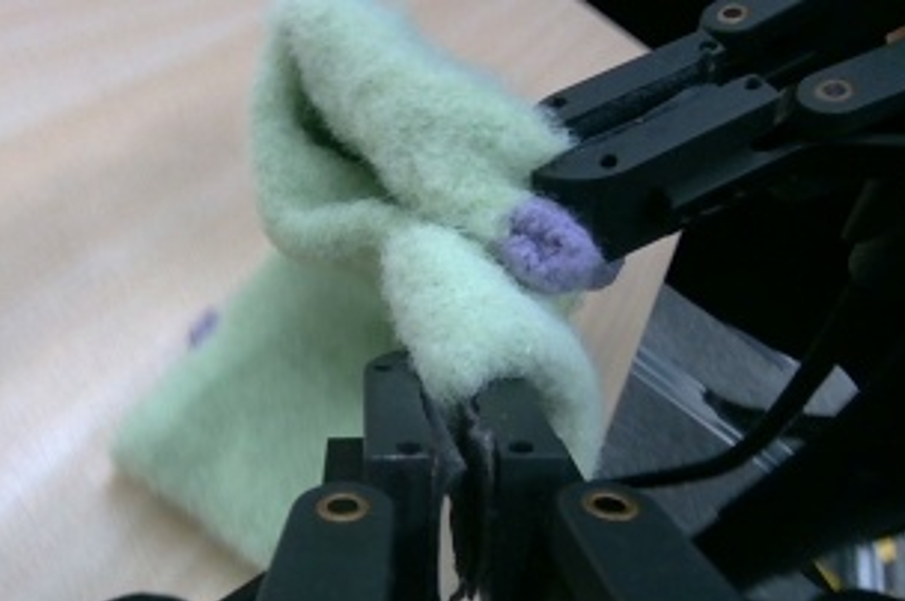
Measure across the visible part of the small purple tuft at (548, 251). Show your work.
Actual size ≈ 1.5 cm
Endpoints: (512, 217), (586, 287)
Apparent size = √((586 - 512)² + (287 - 217)²) = 102 px
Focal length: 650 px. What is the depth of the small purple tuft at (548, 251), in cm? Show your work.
Distance = focal length · actual size / apparent size = 650 · 1.5 / 102 = 9.6 cm
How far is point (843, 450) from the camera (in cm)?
35.6
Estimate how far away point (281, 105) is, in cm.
12.4
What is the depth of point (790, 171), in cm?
10.2
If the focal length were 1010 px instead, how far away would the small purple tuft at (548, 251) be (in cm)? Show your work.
Distance = focal length · actual size / apparent size = 1010 · 1.5 / 102 = 14.9 cm
